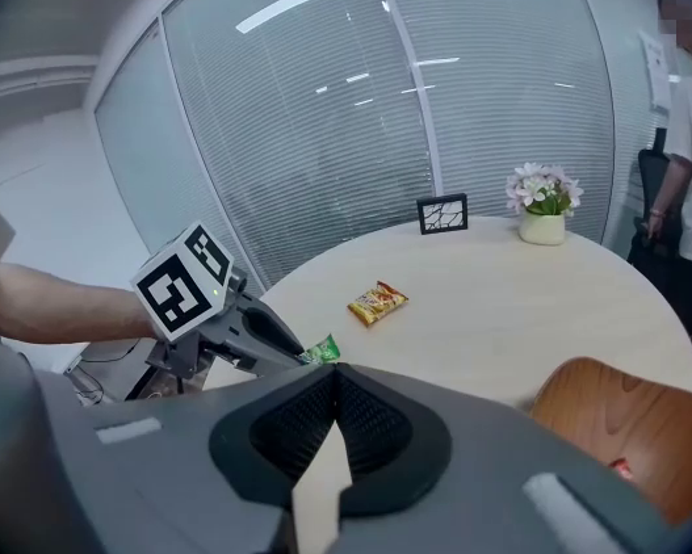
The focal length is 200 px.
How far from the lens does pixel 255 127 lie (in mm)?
720

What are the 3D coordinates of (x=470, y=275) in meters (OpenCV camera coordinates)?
(0.271, -0.002, 0.391)

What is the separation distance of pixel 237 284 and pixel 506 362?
0.35 m

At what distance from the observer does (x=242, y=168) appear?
83.6 centimetres

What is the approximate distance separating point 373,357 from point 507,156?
3.037ft

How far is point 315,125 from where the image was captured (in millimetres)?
690

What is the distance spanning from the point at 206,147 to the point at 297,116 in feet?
1.76

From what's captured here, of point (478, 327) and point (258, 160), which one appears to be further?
point (258, 160)

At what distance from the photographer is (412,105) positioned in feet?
1.93

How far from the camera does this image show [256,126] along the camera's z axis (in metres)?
0.72

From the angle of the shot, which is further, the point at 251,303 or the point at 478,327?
the point at 478,327

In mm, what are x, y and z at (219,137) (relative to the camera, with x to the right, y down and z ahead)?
(-628, -691, 753)

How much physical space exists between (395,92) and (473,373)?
0.90 metres

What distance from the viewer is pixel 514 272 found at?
1.142 ft

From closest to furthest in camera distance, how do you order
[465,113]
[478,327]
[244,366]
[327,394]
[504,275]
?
[327,394] < [244,366] < [478,327] < [504,275] < [465,113]

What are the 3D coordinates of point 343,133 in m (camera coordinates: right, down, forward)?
(-0.009, -0.584, 0.694)

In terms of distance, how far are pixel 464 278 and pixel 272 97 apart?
99.2cm

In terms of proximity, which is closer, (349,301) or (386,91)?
(349,301)

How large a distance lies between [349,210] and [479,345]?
75.9 cm

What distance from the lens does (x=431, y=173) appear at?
2.369 feet

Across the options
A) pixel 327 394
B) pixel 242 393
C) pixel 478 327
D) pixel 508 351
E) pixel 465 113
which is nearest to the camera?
pixel 242 393

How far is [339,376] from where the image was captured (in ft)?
0.32

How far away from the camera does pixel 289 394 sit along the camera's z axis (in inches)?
2.96
